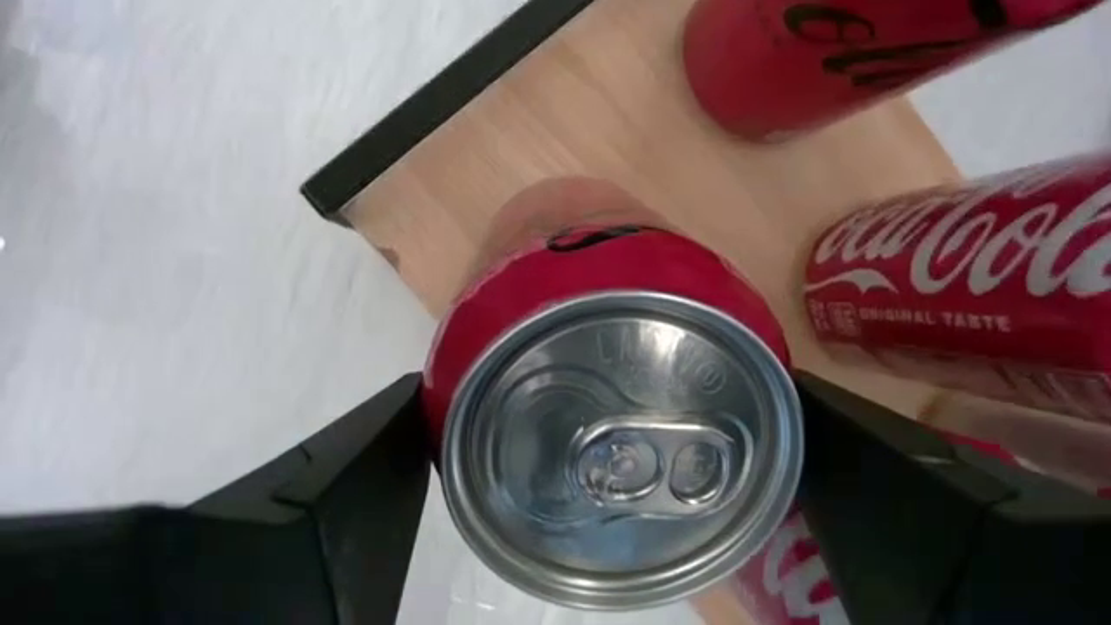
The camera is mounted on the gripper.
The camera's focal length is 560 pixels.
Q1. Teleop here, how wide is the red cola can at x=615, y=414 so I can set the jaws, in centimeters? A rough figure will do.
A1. Somewhere near 6 centimeters.

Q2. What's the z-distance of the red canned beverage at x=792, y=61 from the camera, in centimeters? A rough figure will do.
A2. It's roughly 15 centimeters from the lens.

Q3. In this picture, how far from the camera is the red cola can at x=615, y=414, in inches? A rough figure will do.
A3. It's about 3 inches away.

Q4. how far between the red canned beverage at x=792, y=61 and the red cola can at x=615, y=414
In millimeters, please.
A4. Close to 122 millimeters.

